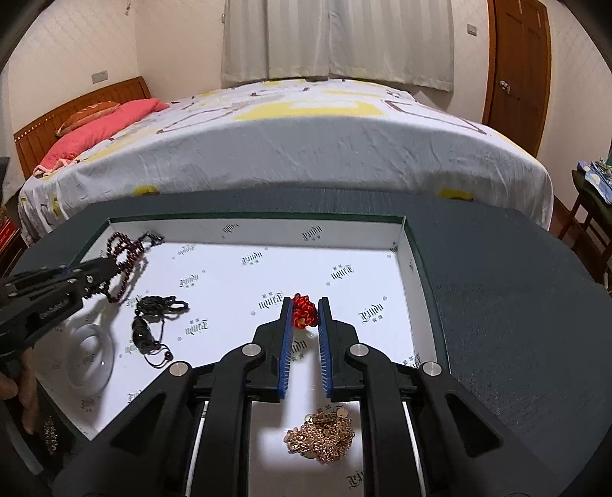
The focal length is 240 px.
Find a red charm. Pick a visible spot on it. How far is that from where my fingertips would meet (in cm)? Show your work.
Where the fingertips would meet: at (307, 311), depth ≈ 12.9 cm
Red charm: at (305, 311), depth ≈ 12.0 cm
Forward = object depth − fingertip depth = 12.0 − 12.9 = -0.9 cm
Right of the fingertips ≈ -0.1 cm
Down from the fingertips ≈ -0.3 cm
Total distance = √(forward² + right² + down²) = √((-0.9)² + (-0.1)² + (-0.3)²) = 1.0 cm
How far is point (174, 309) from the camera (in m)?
0.160
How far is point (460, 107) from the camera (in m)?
1.299
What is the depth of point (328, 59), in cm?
122.6
